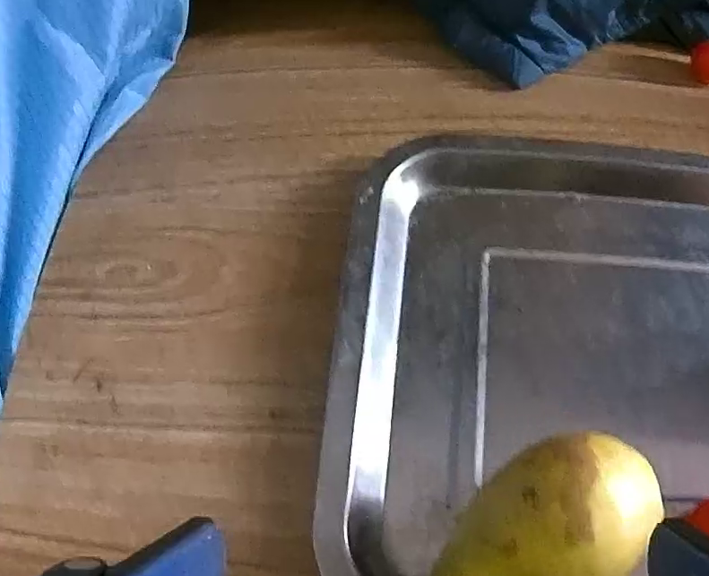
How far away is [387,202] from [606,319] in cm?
9.9

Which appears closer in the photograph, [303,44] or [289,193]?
[289,193]

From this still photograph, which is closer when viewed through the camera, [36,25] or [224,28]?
[36,25]

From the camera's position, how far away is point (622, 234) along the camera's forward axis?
26.2cm

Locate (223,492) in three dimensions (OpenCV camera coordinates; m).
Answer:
(-0.048, 0.072, 0.228)

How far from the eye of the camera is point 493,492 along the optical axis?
18.0cm

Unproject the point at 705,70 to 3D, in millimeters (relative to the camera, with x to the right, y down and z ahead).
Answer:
(179, -120, 299)

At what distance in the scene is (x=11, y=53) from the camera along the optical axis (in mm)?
255

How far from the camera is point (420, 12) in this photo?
0.35m

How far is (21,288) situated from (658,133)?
1.003 ft

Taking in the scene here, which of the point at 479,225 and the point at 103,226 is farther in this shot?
the point at 103,226

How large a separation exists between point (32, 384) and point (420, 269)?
17.3cm

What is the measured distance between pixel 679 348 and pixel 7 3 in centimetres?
31.8

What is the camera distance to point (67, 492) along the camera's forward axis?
0.768ft

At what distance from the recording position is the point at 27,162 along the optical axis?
0.27 metres

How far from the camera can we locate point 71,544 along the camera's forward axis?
223mm

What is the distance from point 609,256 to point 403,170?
92 mm

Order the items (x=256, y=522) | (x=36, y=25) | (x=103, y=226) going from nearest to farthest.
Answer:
(x=256, y=522), (x=36, y=25), (x=103, y=226)

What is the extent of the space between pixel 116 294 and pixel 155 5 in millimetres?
150

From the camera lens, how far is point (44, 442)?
246 millimetres

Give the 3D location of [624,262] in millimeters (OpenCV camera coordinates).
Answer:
(110, -12, 256)

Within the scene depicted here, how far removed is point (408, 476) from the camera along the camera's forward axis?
8.80 inches

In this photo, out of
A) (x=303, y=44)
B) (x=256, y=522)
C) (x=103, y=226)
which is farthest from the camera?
(x=303, y=44)
